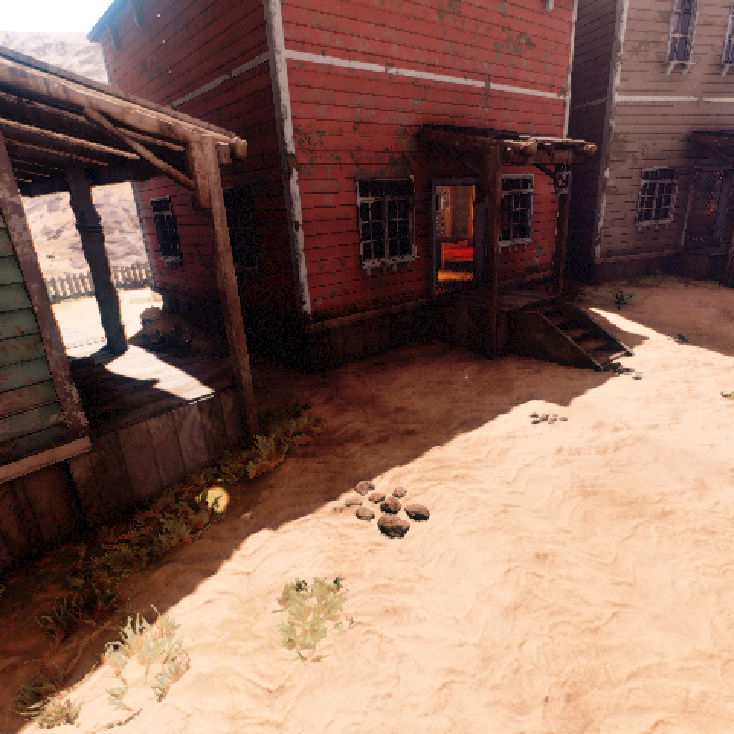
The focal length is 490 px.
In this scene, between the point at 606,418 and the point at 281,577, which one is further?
the point at 606,418

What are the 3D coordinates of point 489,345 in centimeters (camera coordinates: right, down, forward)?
(229, -37, 918)

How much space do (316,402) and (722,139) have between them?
13495mm

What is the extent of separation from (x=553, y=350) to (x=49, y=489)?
775cm

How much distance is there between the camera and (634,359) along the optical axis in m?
8.70

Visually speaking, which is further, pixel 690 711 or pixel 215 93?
pixel 215 93

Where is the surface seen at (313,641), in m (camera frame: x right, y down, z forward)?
(-0.39, 2.00, 3.42)

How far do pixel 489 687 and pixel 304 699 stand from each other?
3.94 feet

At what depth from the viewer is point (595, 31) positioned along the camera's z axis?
43.5 feet

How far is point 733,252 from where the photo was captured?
14035 millimetres

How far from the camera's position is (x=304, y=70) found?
7.76 meters

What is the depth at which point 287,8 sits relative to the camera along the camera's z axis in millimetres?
7413

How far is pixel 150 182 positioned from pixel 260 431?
9105 millimetres

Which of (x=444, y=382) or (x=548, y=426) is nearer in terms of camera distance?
(x=548, y=426)

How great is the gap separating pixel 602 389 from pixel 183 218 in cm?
962

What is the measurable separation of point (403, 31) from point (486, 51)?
2263mm

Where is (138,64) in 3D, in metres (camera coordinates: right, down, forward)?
(-5.06, -6.63, 11.37)

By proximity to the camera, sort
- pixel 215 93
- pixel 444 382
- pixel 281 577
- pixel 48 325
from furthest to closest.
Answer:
pixel 215 93 → pixel 444 382 → pixel 48 325 → pixel 281 577

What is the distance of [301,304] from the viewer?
8483 millimetres

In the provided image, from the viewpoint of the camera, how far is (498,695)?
2.97 meters

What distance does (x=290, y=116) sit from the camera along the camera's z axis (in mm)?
7713

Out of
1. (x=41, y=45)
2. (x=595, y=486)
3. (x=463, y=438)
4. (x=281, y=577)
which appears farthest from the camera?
(x=41, y=45)

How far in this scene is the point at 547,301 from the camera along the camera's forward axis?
9.97 metres
